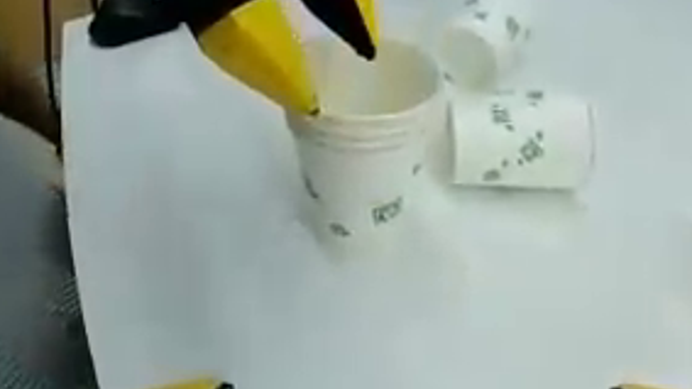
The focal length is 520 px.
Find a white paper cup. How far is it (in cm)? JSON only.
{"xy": [514, 138], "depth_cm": 29.2}
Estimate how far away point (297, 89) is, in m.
0.178
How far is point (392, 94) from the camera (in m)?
0.254
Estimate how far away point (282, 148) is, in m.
0.338
